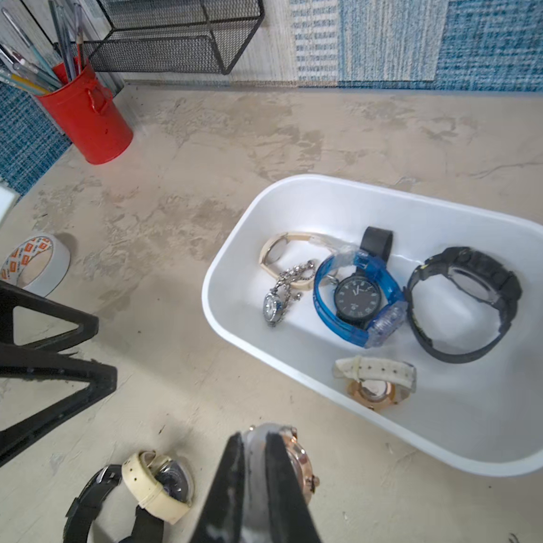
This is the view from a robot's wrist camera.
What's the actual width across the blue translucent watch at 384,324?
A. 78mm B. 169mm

A

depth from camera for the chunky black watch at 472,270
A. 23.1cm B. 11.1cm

A

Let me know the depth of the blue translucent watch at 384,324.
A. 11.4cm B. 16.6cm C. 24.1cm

C

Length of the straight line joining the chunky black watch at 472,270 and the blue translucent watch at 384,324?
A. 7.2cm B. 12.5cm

A

